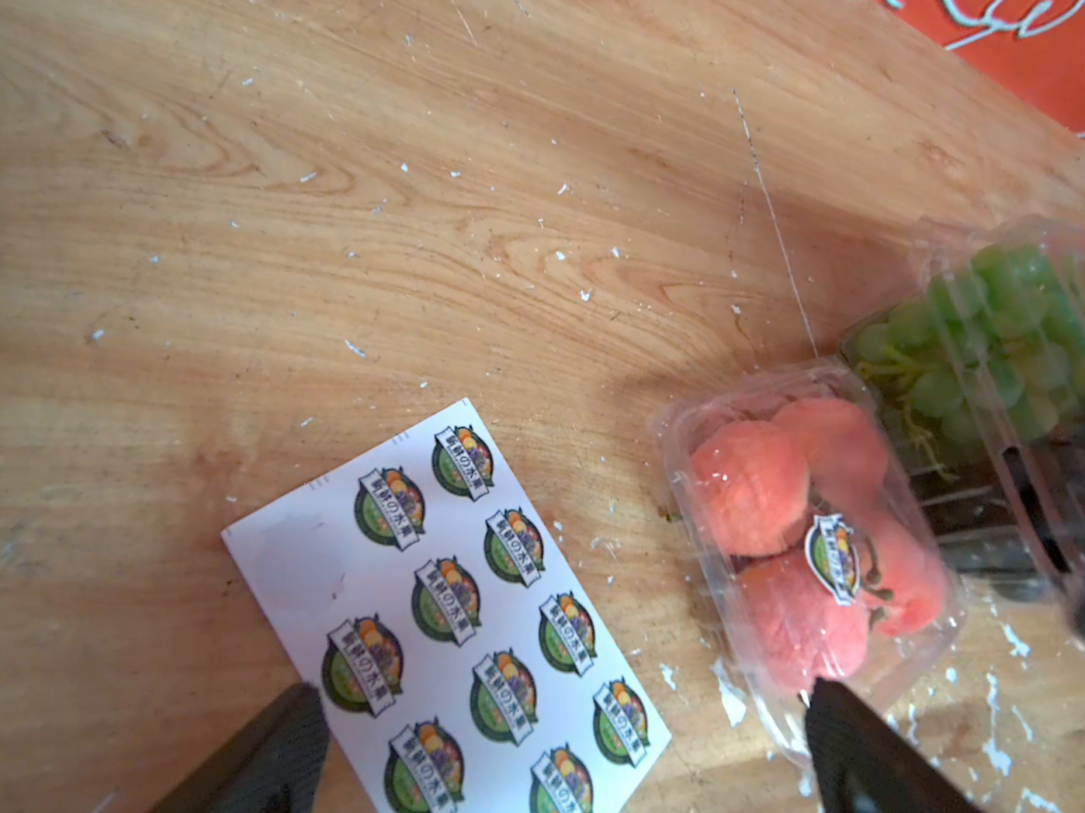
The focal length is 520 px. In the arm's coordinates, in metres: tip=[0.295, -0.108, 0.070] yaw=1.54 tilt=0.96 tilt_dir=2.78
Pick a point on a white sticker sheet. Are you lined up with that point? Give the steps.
White sticker sheet: pixel (451, 633)
Going straight down, the gripper lands at: (474, 692)
Offset right in the image ≈ -0.007 m
Offset up in the image ≈ 0.014 m
Image right, in the arm's axes = (cos(yaw), sin(yaw)) = (cos(1.54), sin(1.54)) = (0.031, 1.000)
Image up, in the arm's axes = (-sin(yaw), cos(yaw)) = (-1.000, 0.031)
Move = offset right × image right + offset up × image up = -0.007 × (0.031, 1.000) + 0.014 × (-1.000, 0.031) = (-0.014, -0.007) m
Target = tip + move = (0.295, -0.108) + (-0.014, -0.007) = (0.281, -0.115) m
Length of the move = √((-0.014)² + (-0.007)²) = 0.016 m
Lined up (within 0.02 m)? 0.016 < 0.02, so yes
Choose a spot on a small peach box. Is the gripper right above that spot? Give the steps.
Small peach box: pixel (773, 480)
Going straight down, the gripper lands at: (474, 692)
Offset right in the image ≈ 0.090 m
Offset up in the image ≈ 0.059 m
Image right, in the arm's axes = (cos(yaw), sin(yaw)) = (cos(1.54), sin(1.54)) = (0.031, 1.000)
Image up, in the arm's axes = (-sin(yaw), cos(yaw)) = (-1.000, 0.031)
Move = offset right × image right + offset up × image up = 0.090 × (0.031, 1.000) + 0.059 × (-1.000, 0.031) = (-0.056, 0.092) m
Target = tip + move = (0.295, -0.108) + (-0.056, 0.092) = (0.239, -0.016) m
Length of the move = √((-0.056)² + 0.092²) = 0.108 m
Lined up (within 0.02 m)? 0.108 ≥ 0.02, so no
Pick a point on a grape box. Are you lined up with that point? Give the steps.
Grape box: pixel (1000, 358)
Going straight down, the gripper lands at: (474, 692)
Offset right in the image ≈ 0.186 m
Offset up in the image ≈ 0.109 m
Image right, in the arm's axes = (cos(yaw), sin(yaw)) = (cos(1.54), sin(1.54)) = (0.031, 1.000)
Image up, in the arm's axes = (-sin(yaw), cos(yaw)) = (-1.000, 0.031)
Move = offset right × image right + offset up × image up = 0.186 × (0.031, 1.000) + 0.109 × (-1.000, 0.031) = (-0.103, 0.189) m
Target = tip + move = (0.295, -0.108) + (-0.103, 0.189) = (0.192, 0.081) m
Length of the move = √((-0.103)² + 0.189²) = 0.215 m
Lined up (within 0.02 m)? 0.215 ≥ 0.02, so no
